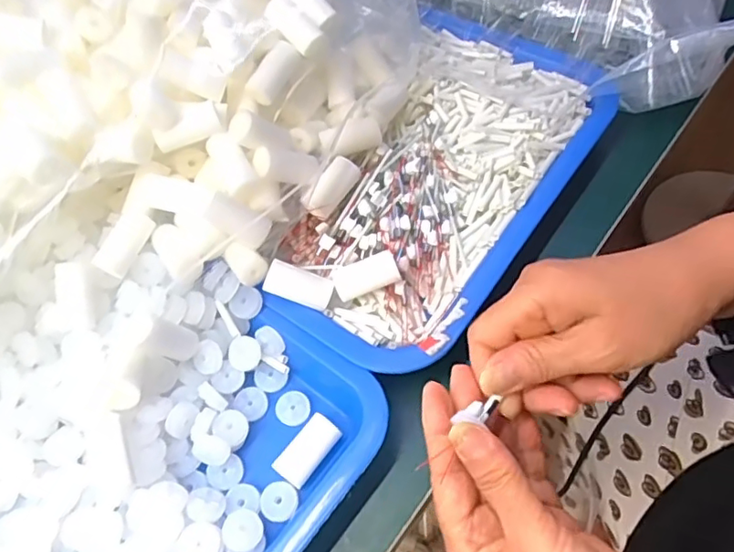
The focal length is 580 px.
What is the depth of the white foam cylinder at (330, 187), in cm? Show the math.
Opposite edges: (352, 161), (311, 213)
Actual size ~ 4.3 cm
Apparent size = sqrt((352 - 311)**2 + (213 - 161)**2) = 66 px
Depth = focal length * actual size / apparent size = 580 * 4.3 / 66 = 37.8 cm
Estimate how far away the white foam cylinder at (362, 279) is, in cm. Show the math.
Opposite edges: (334, 287), (396, 264)
Actual size ~ 4.2 cm
Apparent size = sqrt((396 - 334)**2 + (287 - 264)**2) = 66 px
Depth = focal length * actual size / apparent size = 580 * 4.2 / 66 = 36.9 cm
